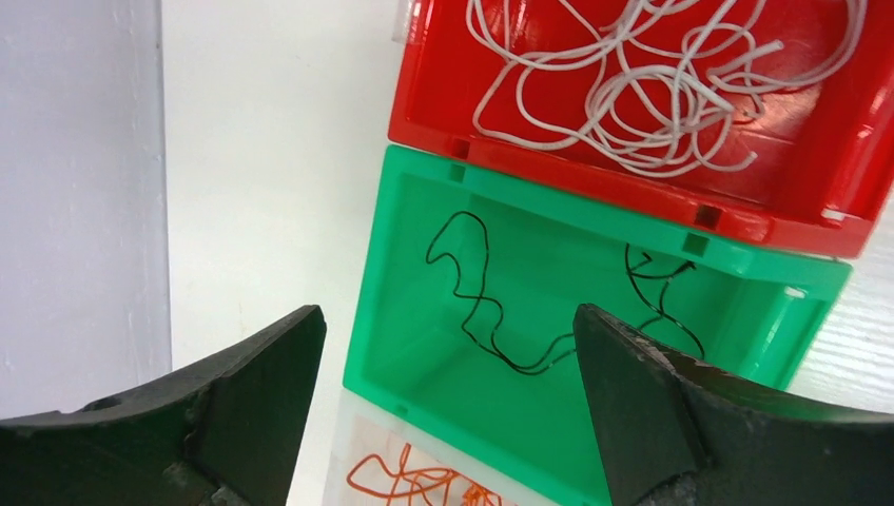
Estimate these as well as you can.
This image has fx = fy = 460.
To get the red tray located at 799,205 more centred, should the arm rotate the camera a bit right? Yes
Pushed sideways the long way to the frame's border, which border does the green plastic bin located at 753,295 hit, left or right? Left
